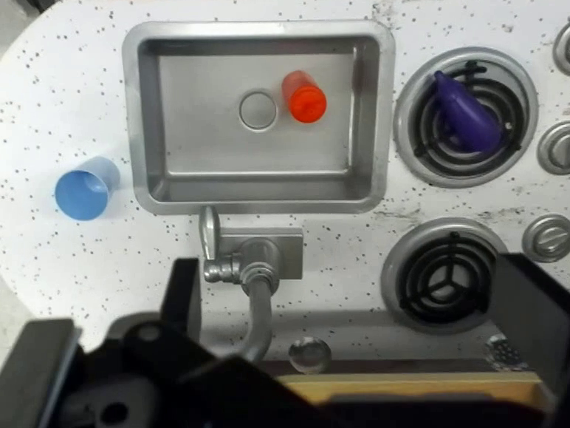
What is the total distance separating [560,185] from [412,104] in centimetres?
17.1

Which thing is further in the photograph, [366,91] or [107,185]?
[366,91]

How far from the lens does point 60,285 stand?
0.557 metres

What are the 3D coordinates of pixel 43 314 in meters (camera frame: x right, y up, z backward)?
(-0.257, -0.107, -0.565)

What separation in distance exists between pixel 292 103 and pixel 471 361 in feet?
1.001

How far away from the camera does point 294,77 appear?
54.0 centimetres

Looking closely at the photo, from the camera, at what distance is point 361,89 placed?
549 millimetres

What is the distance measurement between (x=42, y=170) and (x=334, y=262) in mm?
304

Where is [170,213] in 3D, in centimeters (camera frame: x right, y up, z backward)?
(-11.5, 0.1, -53.4)

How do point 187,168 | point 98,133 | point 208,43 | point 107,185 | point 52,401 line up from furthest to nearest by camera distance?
point 187,168 → point 208,43 → point 98,133 → point 107,185 → point 52,401

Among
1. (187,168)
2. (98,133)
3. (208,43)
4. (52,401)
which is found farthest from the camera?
(187,168)

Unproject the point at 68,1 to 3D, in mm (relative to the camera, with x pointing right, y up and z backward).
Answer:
(-192, 188, -471)

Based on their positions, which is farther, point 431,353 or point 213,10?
point 431,353

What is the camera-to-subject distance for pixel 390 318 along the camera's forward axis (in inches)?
22.74

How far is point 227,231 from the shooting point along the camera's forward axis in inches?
20.94

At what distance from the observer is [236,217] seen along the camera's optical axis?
1.766 feet

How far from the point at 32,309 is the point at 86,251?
9.3cm

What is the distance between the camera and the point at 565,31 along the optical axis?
0.491 m

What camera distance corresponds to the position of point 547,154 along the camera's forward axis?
0.526 m

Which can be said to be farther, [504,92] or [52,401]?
[504,92]

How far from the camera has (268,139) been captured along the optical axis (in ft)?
1.917

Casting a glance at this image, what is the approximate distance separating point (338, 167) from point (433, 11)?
0.599 feet

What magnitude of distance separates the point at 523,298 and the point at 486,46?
1.354 ft
